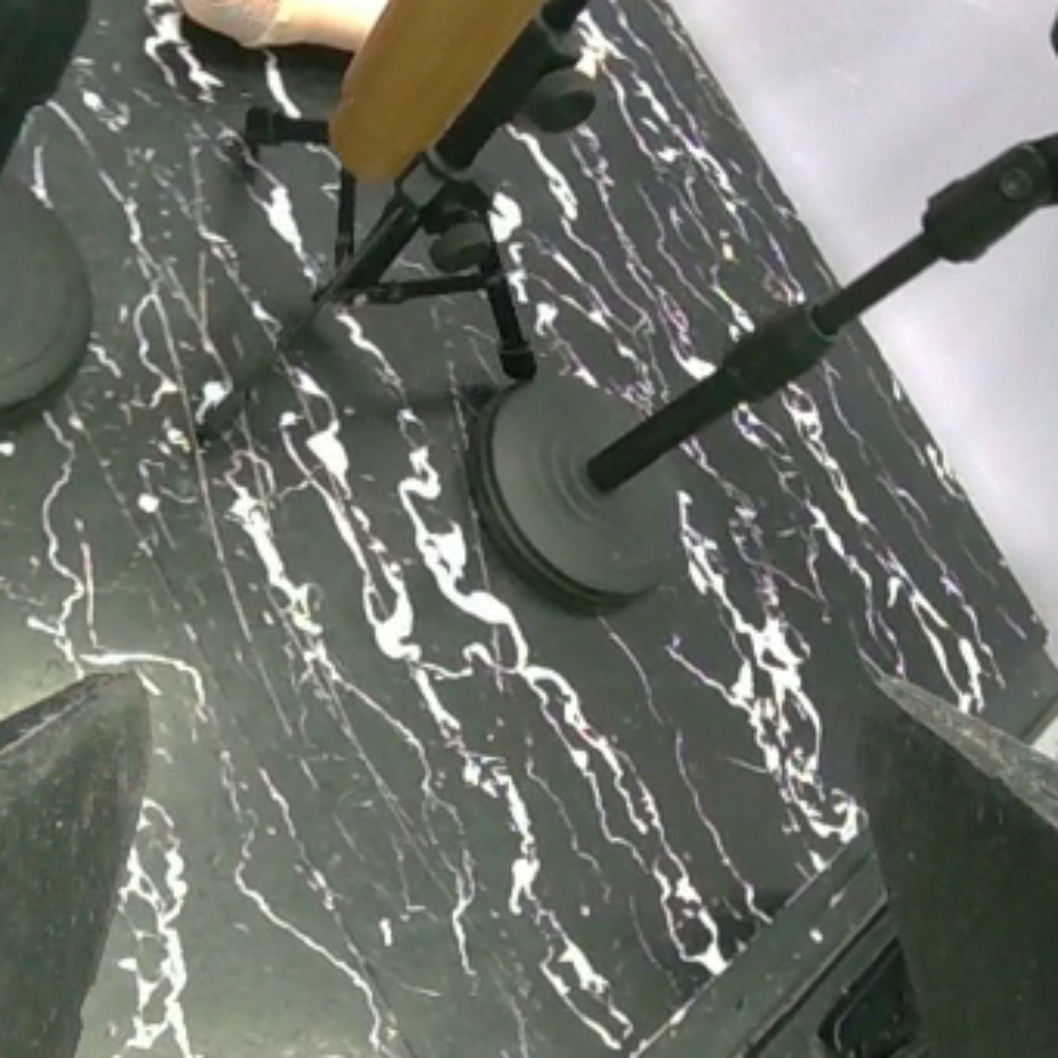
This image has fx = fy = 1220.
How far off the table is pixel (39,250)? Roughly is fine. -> It's 16 millimeters up.
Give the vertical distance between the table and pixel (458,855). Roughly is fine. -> It's 0 millimeters up.
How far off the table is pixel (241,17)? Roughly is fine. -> Its height is 24 millimeters.
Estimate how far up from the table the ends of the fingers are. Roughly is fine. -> The drop is 250 millimeters.
